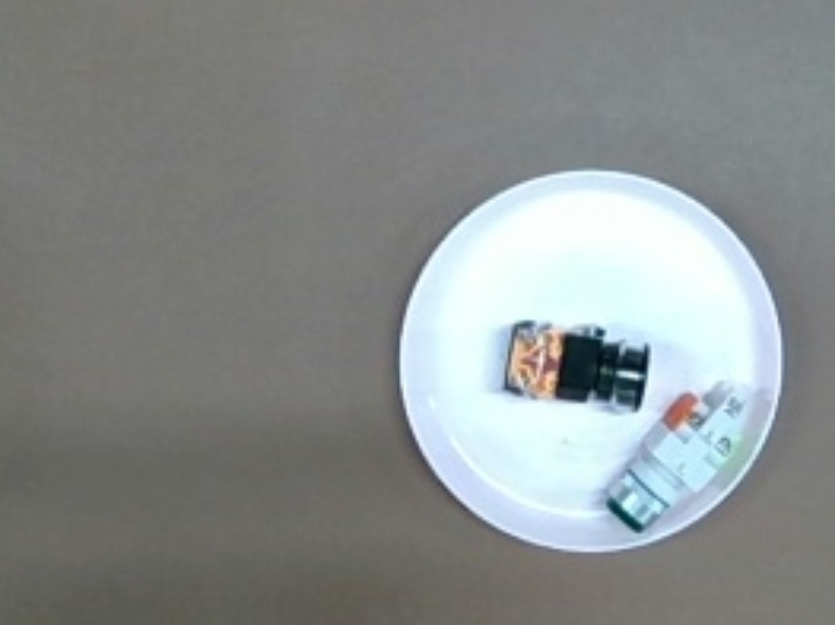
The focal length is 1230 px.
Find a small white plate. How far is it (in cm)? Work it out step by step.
Location: (588, 245)
Endpoints: (401, 361), (779, 361)
Size in pixels = 779 − 401 = 378 px
True size ≈ 18.4 cm
Depth = focal length × true size ÷ size in pixels = 1230 × 18.4 ÷ 378 = 59.9 cm
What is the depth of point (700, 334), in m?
0.606
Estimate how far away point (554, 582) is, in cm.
61.6
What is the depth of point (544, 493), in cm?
61.0
